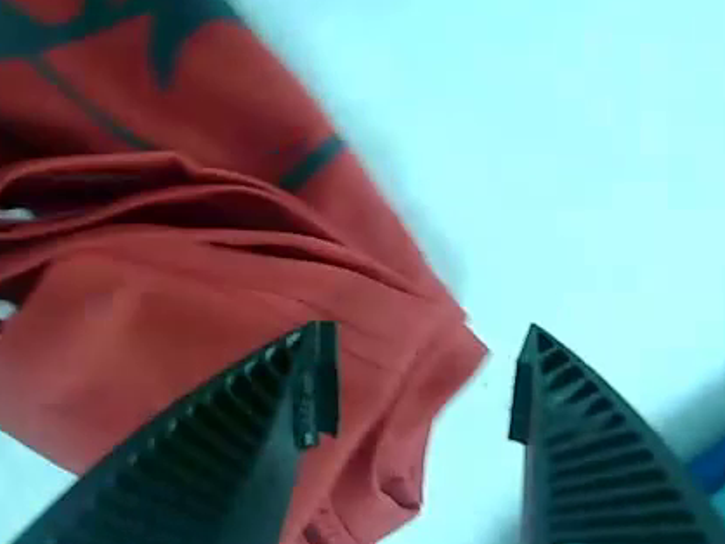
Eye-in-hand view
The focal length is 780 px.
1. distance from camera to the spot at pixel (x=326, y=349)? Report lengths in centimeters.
13.1 cm
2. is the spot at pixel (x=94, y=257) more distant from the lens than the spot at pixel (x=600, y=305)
nope
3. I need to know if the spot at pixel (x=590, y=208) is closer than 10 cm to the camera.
nope
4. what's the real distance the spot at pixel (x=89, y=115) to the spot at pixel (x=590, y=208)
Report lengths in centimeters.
12.9 cm
